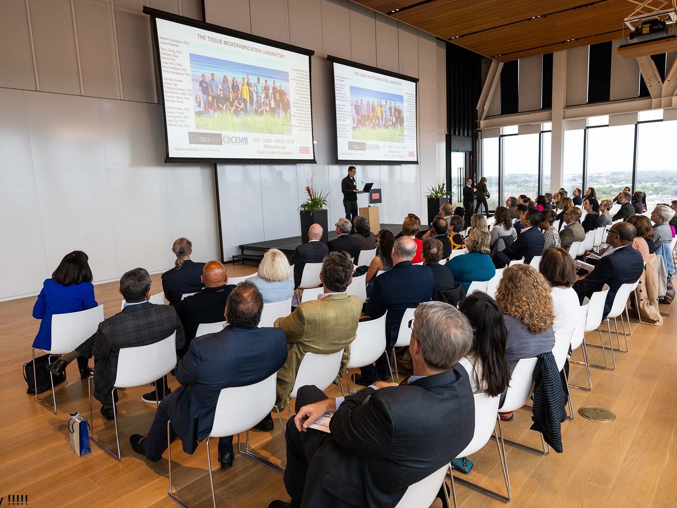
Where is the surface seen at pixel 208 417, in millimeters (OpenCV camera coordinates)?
(-670, 840, 2420)

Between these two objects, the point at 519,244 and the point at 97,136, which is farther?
the point at 97,136

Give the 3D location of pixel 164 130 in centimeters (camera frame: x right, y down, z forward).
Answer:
(-315, -222, 849)

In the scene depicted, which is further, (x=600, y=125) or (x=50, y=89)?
(x=600, y=125)

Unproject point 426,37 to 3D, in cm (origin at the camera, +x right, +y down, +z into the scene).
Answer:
(287, -703, 1548)

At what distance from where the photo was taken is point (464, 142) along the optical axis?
18.1 metres

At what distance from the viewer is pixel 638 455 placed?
2919 millimetres

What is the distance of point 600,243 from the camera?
924 cm

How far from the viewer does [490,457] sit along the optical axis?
297cm

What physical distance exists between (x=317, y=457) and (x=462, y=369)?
0.64 meters

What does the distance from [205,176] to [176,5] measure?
3.23m

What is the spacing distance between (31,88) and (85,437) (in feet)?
21.2

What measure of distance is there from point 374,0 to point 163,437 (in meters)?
10.5

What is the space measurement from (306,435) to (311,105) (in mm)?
10198

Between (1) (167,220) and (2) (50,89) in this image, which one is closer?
(2) (50,89)

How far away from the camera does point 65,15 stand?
754 cm

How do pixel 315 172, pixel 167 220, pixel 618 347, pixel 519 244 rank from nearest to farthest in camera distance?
1. pixel 618 347
2. pixel 519 244
3. pixel 167 220
4. pixel 315 172

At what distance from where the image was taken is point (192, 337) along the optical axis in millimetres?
3637

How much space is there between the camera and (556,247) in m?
3.35

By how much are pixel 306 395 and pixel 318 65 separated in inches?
428

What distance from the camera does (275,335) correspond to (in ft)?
8.34

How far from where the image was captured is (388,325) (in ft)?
12.5

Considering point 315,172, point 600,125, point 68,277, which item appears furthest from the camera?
point 600,125
